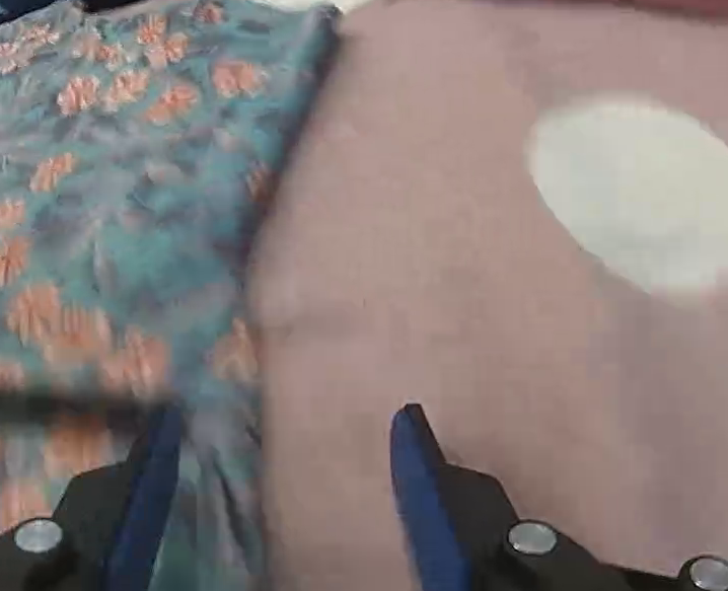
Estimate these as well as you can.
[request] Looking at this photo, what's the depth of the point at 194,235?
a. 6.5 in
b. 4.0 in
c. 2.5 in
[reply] a. 6.5 in
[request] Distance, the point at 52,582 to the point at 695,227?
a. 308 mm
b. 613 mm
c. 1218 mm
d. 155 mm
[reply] d. 155 mm
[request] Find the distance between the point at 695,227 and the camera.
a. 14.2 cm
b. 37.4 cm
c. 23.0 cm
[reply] a. 14.2 cm
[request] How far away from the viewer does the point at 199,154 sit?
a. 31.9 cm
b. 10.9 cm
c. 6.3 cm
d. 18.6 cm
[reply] d. 18.6 cm
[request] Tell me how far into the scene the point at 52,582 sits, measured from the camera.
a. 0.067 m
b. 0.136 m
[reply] a. 0.067 m
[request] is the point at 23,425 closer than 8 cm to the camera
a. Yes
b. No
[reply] b. No
